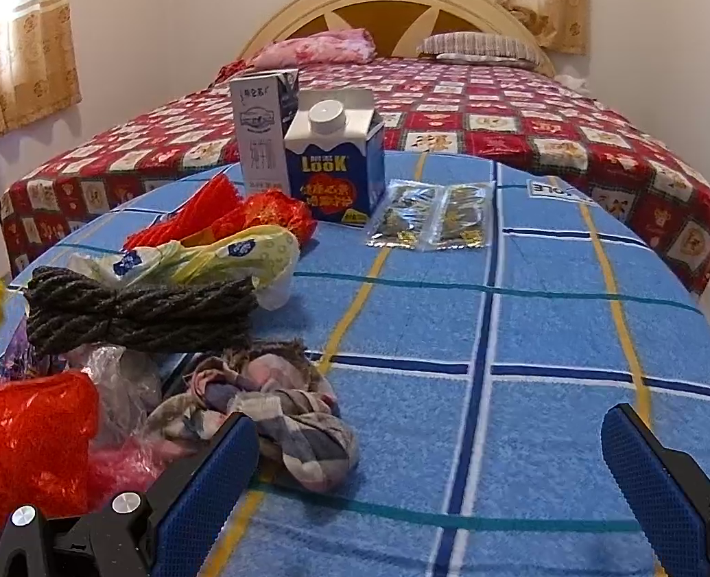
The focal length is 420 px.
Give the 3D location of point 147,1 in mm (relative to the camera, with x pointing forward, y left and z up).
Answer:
(2070, 1462, 1853)

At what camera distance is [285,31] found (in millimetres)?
2260

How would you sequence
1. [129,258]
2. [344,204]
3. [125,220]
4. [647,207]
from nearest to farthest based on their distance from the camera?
[129,258], [344,204], [125,220], [647,207]

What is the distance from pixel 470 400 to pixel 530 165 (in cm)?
46.2

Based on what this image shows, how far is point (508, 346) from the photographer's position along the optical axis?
20.9cm

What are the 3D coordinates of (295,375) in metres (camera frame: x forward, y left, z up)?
(0.198, 0.029, -0.041)

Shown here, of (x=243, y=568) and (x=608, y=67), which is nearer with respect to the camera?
(x=243, y=568)

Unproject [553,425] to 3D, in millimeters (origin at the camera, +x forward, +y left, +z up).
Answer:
(161, -83, -60)

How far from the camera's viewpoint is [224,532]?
0.14 m

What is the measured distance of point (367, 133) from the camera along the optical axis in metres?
0.32

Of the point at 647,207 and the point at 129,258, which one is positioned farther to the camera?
the point at 647,207

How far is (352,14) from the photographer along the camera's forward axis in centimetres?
213.7

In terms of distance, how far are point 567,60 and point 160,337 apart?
2.64 m

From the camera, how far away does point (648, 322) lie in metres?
0.20

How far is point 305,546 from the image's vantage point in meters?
0.13

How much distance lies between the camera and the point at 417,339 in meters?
0.22

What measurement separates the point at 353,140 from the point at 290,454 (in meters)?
0.26

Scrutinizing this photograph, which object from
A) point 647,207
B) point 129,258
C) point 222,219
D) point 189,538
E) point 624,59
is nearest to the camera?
point 189,538

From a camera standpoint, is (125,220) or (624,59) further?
(624,59)

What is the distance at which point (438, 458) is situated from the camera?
16.1cm

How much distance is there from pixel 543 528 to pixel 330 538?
0.253ft

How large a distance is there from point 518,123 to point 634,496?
67.2 centimetres

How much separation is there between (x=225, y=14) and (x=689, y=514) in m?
3.07
